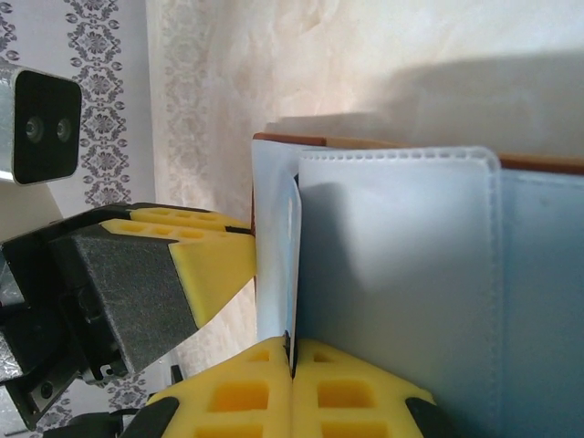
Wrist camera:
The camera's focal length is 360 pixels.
Guess how far the spot at pixel (7,158) is from the lens. No need to be exact. Write numbers in words.
Thirteen centimetres.
How far back from the lens is the spot at pixel (183,81)? No need to be exact. Write numbers in words.
Thirty-one centimetres.
Which is closer to where the photo was taken from, the spot at pixel (464,65) or the spot at pixel (235,74)?
The spot at pixel (464,65).
Camera-to-spot at pixel (360,342) range? No need to be exact. Write numbers in words.
Nine centimetres.
How far into the scene is the spot at pixel (554,241), counting from the camera? No need to be exact. Write numbers in words.
Five centimetres.
Checking: how far is the spot at pixel (205,341) from my camera right now? No need to be exact. Write numbers in words.
Thirty-one centimetres.
